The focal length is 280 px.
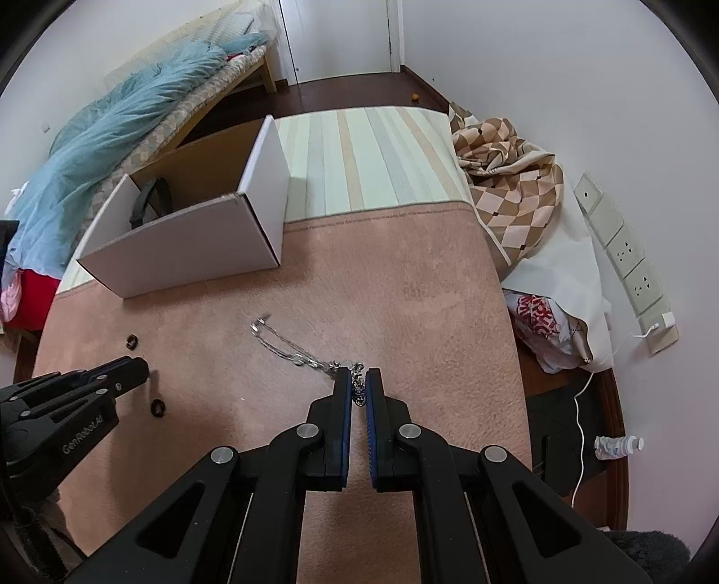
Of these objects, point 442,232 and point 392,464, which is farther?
point 442,232

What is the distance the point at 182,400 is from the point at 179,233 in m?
0.110

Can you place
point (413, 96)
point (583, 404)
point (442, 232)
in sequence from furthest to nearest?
1. point (413, 96)
2. point (583, 404)
3. point (442, 232)

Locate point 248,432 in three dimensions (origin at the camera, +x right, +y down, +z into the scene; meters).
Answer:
(-0.063, 0.074, 0.140)

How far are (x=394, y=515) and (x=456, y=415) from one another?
65 mm

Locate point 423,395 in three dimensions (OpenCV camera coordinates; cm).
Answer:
(3.6, 5.0, 14.4)

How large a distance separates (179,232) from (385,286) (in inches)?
5.54

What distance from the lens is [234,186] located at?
0.245 metres

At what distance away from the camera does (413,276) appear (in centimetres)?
18.1

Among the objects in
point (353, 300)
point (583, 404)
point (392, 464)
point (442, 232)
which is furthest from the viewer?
point (583, 404)

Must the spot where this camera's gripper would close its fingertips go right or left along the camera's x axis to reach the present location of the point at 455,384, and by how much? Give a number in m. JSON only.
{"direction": "right", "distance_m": 0.054}

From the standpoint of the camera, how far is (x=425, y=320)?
0.165m

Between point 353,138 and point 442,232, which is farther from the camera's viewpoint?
point 353,138

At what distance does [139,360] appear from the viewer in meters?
0.147

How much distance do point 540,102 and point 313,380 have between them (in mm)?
900

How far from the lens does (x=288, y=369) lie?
0.158m

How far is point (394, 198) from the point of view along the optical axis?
0.220 meters

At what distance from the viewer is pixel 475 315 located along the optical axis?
164 mm

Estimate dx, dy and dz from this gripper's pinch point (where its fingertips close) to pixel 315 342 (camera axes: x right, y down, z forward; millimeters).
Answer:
(-26, -14, 35)

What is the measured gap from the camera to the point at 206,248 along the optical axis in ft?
0.543

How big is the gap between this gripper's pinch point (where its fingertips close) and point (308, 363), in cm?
4.2

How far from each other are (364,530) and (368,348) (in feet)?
0.347

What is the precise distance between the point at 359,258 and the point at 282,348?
0.080m

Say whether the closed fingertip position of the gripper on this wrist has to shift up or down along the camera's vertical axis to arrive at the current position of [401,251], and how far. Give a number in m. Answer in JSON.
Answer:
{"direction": "up", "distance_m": 0.075}

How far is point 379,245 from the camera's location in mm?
196

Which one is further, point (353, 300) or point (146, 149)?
point (146, 149)

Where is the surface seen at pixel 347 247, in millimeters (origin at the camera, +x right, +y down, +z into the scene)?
(-7, -42, 198)
